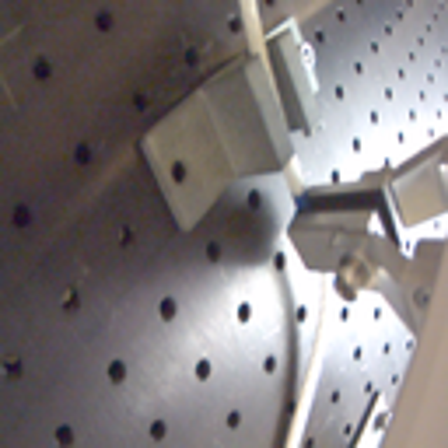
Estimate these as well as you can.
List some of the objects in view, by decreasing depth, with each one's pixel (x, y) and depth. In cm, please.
1. white cable: [306, 400], 15.8 cm
2. white cable: [292, 173], 14.1 cm
3. gray metal bracket: [232, 127], 12.7 cm

